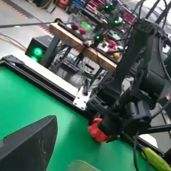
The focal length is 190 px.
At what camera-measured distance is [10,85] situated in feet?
2.047

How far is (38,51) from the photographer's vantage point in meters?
2.238

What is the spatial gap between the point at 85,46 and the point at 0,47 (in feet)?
5.226

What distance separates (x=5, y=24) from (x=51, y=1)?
2.450m

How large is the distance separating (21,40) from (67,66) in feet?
3.578

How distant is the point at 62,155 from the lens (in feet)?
1.624

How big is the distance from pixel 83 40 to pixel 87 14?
1426 mm

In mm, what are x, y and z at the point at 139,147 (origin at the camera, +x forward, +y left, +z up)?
(712, -214, -249)

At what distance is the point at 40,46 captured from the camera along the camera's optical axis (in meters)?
2.206

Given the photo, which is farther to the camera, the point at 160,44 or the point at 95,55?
the point at 95,55

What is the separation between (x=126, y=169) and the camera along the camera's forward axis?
22.63 inches

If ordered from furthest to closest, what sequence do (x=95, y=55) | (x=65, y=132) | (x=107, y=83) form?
(x=95, y=55) → (x=107, y=83) → (x=65, y=132)

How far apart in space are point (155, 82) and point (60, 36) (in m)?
1.390

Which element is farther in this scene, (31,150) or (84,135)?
(84,135)

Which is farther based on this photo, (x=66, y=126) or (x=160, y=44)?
(x=66, y=126)

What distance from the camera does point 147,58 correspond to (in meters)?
0.481

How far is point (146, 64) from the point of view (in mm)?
463

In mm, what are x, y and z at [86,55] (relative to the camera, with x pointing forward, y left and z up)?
(1724, -13, 274)

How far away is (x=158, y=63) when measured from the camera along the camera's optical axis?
475 millimetres

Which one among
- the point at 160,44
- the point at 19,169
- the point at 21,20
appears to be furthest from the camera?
the point at 21,20

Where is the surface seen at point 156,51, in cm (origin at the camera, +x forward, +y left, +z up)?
(49.8, -19.6, 9.5)

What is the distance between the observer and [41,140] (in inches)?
3.47

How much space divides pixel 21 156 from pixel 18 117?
0.485 metres
